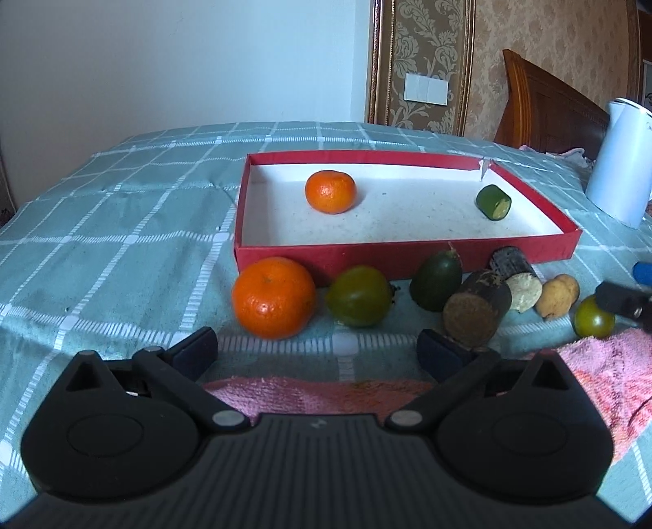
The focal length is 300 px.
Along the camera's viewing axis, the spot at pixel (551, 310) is 16.0 centimetres out.
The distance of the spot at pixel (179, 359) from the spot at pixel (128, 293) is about 10.9 centimetres.
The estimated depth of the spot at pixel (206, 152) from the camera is 43.8 centimetres.
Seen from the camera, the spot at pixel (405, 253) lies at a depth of 18.2 centimetres.
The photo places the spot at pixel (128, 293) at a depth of 17.9 centimetres.
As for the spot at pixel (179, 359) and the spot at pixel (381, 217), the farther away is the spot at pixel (381, 217).
